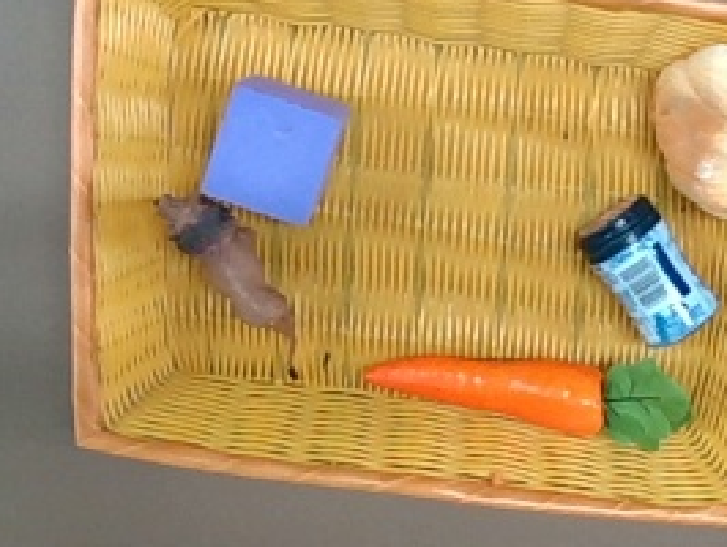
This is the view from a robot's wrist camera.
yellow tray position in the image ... (127, 209)
